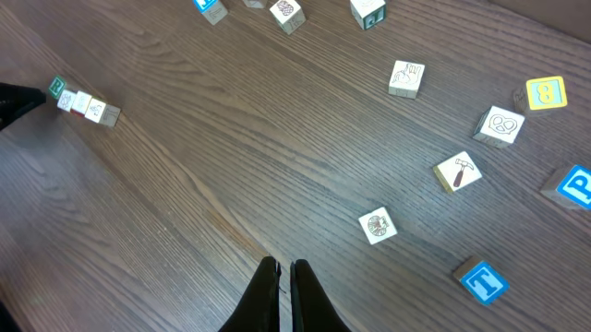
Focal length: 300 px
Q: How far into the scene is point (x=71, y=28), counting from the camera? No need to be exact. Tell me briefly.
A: Point (x=71, y=28) has a depth from the camera of 52 cm.
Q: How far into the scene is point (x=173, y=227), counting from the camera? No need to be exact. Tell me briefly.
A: Point (x=173, y=227) has a depth from the camera of 41 cm.
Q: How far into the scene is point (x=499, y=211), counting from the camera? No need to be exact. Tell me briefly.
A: Point (x=499, y=211) has a depth from the camera of 30 cm.
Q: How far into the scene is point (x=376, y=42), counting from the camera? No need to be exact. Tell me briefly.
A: Point (x=376, y=42) has a depth from the camera of 36 cm.
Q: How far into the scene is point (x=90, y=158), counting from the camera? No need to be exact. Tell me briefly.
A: Point (x=90, y=158) has a depth from the camera of 47 cm.
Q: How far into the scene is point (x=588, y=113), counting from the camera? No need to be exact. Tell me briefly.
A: Point (x=588, y=113) has a depth from the camera of 29 cm.
